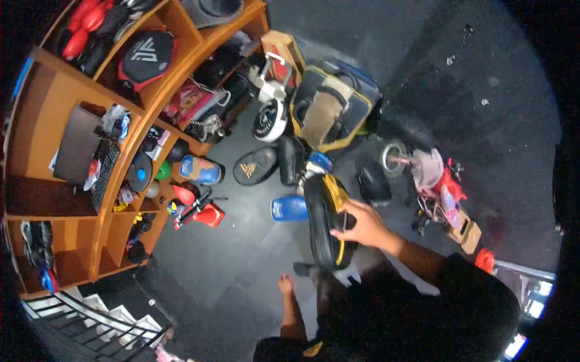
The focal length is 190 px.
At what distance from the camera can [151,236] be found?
1403 millimetres

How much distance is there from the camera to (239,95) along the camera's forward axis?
4.289 feet

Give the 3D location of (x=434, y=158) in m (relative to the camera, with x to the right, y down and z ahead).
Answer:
(0.765, -0.144, 0.701)

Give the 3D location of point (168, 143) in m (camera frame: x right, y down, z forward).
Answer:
(-0.816, -0.306, 1.127)

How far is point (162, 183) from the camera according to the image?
1.363 meters

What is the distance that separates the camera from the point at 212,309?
1278mm

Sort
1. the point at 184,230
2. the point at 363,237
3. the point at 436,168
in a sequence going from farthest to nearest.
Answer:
the point at 184,230
the point at 436,168
the point at 363,237

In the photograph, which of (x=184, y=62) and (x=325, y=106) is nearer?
(x=184, y=62)

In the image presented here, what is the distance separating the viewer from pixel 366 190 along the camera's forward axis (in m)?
1.262

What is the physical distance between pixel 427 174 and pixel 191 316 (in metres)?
2.126

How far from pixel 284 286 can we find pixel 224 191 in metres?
0.937

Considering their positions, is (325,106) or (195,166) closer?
(325,106)

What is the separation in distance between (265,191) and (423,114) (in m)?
1.267

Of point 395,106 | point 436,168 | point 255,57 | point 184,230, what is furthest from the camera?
point 184,230

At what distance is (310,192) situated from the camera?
0.596 m

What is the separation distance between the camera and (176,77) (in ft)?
2.440

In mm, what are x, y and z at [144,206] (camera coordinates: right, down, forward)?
(-1230, 182, 1310)

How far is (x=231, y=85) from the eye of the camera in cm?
120.2

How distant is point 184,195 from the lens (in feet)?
4.571

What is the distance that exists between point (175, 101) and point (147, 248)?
141.6cm

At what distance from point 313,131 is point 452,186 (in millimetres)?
1206

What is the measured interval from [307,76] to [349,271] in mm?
1107

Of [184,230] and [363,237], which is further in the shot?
[184,230]
